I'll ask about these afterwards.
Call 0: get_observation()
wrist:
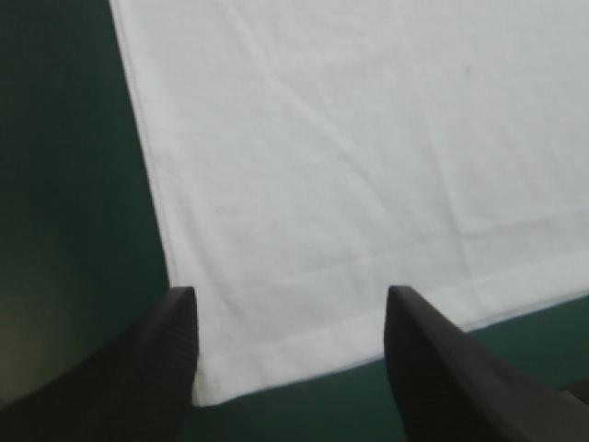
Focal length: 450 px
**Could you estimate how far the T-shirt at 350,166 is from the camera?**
10.1 inches

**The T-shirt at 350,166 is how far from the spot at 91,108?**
5.6 inches

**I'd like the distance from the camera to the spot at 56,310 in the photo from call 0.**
8.7 inches

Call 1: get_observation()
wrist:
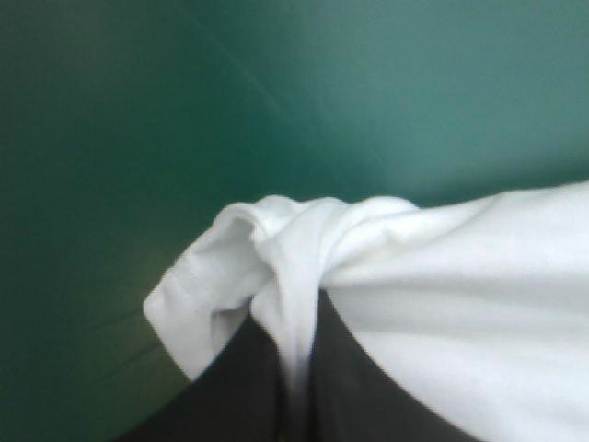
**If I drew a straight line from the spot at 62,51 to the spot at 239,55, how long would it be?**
2.6 inches

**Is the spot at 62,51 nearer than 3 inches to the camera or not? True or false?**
False

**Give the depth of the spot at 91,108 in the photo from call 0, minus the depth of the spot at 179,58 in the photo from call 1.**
3.1 inches

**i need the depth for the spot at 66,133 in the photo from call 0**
9.3 inches

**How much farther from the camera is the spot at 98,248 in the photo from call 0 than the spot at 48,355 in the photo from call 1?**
2.2 inches

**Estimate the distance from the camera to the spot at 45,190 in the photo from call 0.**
9.0 inches

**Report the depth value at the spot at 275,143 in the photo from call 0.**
9.9 inches

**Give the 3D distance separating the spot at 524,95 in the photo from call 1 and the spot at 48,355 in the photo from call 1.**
7.6 inches

